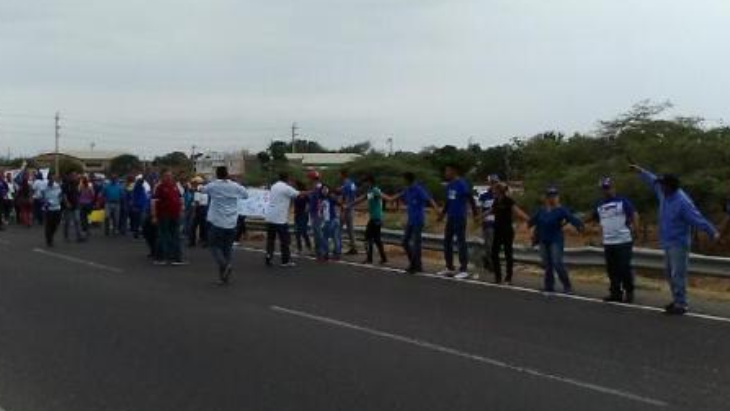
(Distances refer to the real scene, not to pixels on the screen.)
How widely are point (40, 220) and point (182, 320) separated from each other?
22.8 meters

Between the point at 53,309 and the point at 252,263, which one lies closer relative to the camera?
the point at 53,309

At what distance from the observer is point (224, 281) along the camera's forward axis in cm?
1572

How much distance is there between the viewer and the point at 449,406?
24.2ft

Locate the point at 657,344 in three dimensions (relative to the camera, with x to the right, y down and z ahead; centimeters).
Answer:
(290, 138, 1011)

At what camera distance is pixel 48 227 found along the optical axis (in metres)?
23.8

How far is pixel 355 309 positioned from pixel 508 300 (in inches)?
91.2

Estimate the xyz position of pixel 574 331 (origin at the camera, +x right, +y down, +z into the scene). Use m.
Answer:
(2.25, 1.36, 10.98)

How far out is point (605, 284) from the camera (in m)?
16.6

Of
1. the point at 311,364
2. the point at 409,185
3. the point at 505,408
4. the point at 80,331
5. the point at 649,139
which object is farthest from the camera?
the point at 649,139

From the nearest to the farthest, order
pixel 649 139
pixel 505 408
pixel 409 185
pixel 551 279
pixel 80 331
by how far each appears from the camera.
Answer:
pixel 505 408 → pixel 80 331 → pixel 551 279 → pixel 409 185 → pixel 649 139

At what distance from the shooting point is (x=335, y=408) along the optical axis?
24.1ft

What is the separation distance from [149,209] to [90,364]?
1309cm

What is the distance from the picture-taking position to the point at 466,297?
14.1 m

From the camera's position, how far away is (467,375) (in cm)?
852

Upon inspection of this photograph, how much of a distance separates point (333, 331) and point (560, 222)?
211 inches

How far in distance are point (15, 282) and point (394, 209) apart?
2818 cm

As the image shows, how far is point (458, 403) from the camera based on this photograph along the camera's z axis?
749 cm

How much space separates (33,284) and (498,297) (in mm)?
6977

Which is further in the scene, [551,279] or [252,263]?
[252,263]

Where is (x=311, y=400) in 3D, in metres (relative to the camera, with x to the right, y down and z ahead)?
(-0.40, 1.46, 7.61)

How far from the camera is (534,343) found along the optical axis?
33.4 ft

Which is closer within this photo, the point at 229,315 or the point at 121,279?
the point at 229,315
